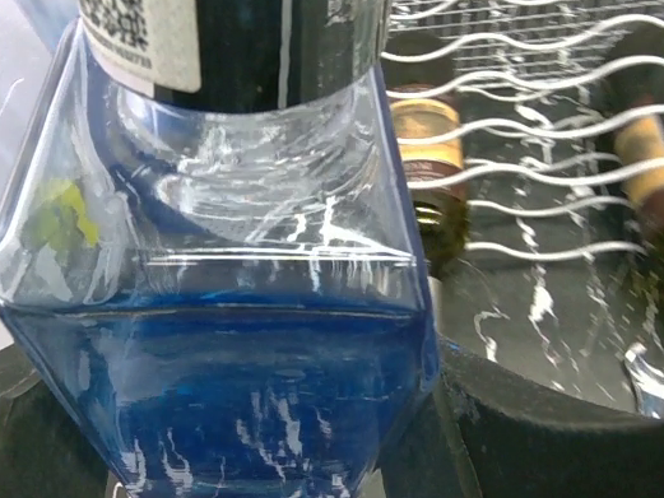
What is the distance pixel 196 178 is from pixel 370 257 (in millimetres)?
23

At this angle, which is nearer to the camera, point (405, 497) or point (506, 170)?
point (405, 497)

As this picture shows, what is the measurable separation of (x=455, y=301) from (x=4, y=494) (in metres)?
0.386

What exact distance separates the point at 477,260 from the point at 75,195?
40.6cm

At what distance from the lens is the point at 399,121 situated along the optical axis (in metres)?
0.418

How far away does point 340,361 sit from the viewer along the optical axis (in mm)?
71

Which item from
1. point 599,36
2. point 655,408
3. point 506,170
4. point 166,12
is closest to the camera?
point 166,12

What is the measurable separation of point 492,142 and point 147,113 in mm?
469

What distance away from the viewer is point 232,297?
61mm

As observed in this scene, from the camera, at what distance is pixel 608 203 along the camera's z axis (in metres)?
0.456

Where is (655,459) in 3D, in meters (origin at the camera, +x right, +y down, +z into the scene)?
(0.026, 0.017, 0.049)

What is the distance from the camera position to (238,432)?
0.081 m

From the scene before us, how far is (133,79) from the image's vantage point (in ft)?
0.196

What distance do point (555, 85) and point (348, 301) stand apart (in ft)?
1.701

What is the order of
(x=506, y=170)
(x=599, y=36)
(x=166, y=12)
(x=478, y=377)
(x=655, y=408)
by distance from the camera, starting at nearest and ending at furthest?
(x=166, y=12), (x=478, y=377), (x=655, y=408), (x=506, y=170), (x=599, y=36)

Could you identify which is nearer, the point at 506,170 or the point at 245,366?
the point at 245,366

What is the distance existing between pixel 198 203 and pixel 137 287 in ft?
0.042

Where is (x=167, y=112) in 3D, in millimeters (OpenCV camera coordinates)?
(-20, -17, 64)

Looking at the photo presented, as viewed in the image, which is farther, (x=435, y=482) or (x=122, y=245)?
(x=435, y=482)

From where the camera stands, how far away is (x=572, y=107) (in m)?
0.507

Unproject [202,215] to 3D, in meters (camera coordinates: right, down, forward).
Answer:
(-0.016, -0.004, 0.066)

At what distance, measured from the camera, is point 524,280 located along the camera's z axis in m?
0.433

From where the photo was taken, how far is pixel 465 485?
0.080 meters
